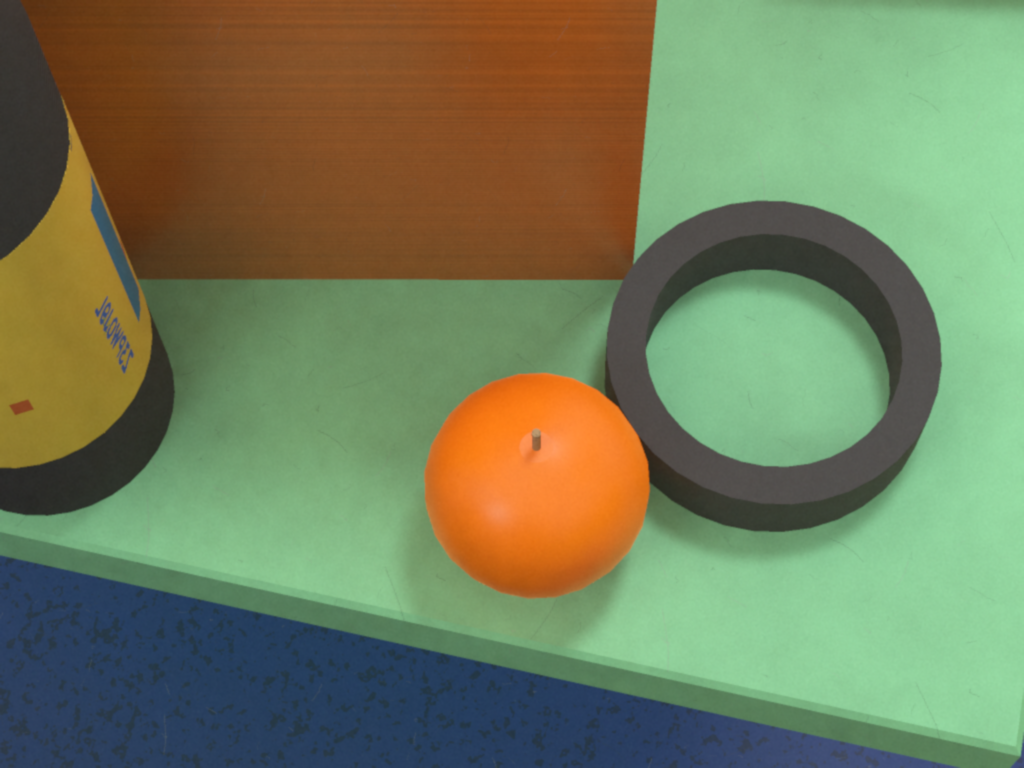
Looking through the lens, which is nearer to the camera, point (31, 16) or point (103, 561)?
point (31, 16)

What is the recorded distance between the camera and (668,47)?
2.189 ft

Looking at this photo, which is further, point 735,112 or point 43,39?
point 735,112

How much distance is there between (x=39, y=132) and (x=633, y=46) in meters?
0.152

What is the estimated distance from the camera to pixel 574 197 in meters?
0.584

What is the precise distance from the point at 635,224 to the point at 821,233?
5.9 centimetres

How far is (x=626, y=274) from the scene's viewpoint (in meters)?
0.629

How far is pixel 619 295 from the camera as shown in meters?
0.604

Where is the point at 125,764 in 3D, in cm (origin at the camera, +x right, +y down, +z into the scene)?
(-28.6, 28.2, 148.8)

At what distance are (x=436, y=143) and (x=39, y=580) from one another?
1.070 meters

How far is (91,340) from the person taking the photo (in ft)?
1.742

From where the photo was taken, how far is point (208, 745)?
4.897 feet

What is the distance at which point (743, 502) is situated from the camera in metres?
0.579

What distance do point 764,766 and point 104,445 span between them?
38.91 inches

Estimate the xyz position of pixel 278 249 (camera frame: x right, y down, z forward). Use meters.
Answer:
(-0.072, -0.041, 0.616)

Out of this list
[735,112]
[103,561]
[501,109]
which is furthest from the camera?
[735,112]

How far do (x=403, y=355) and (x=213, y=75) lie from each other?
0.129 m

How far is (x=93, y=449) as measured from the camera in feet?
1.886

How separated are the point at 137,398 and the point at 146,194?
0.060 metres

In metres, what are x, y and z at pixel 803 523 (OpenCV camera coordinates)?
(0.086, 0.041, 0.594)

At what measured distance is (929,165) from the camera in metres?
0.648

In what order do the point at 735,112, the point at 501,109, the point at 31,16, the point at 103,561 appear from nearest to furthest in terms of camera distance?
the point at 31,16 < the point at 501,109 < the point at 103,561 < the point at 735,112
